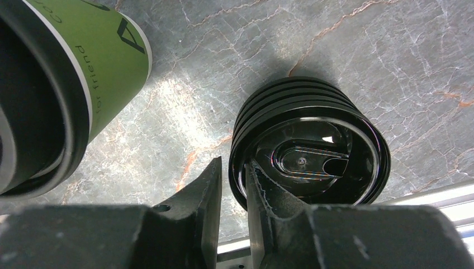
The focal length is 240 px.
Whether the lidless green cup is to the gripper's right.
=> no
